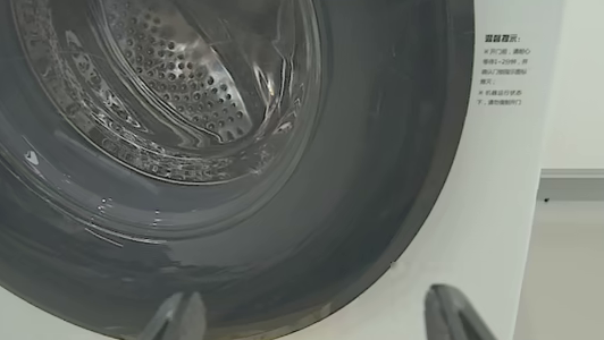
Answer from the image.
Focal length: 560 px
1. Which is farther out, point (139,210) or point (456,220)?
Point (139,210).
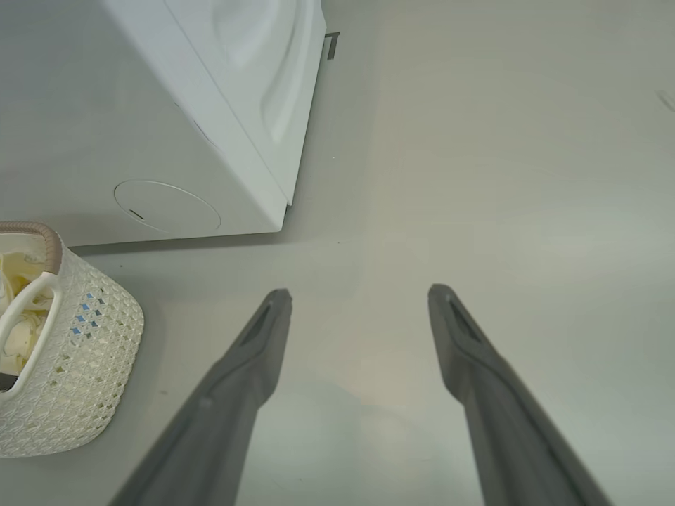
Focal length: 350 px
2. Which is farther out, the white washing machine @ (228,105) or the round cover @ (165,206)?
The round cover.
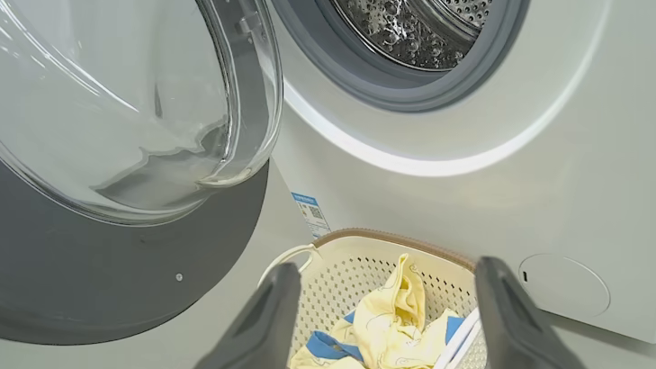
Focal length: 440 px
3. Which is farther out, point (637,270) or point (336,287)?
Point (336,287).
